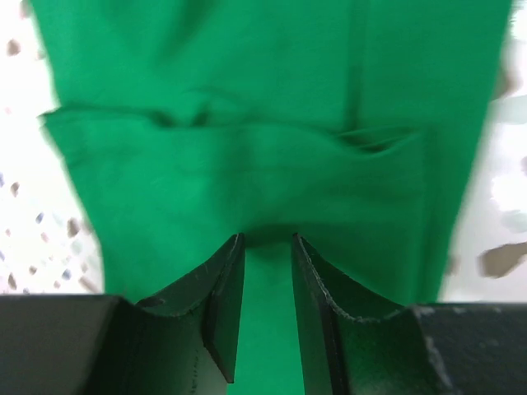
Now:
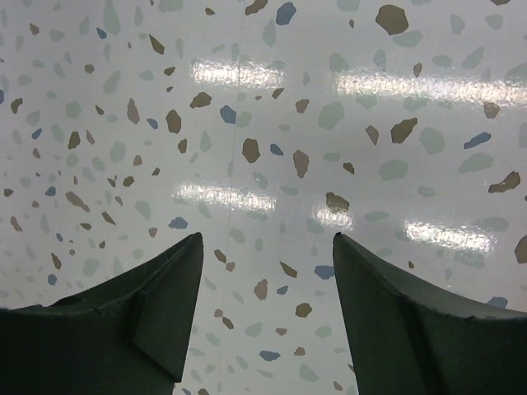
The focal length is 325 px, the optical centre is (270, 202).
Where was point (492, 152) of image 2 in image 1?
out of view
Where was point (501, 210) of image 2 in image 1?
out of view
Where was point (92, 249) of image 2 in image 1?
hidden
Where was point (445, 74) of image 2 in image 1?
out of view
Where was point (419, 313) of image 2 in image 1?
on the gripper
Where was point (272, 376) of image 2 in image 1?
out of view
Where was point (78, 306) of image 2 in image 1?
on the gripper
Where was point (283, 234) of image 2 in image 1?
hidden
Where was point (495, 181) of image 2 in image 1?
out of view
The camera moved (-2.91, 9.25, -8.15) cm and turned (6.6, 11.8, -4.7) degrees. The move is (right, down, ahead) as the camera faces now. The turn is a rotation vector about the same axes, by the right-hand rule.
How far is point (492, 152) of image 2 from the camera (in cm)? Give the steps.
Same point in image 1: out of view, so can't triangulate
Depth ≈ 20.6 cm
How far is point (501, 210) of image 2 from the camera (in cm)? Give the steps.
Same point in image 1: out of view, so can't triangulate
Depth ≈ 21.2 cm
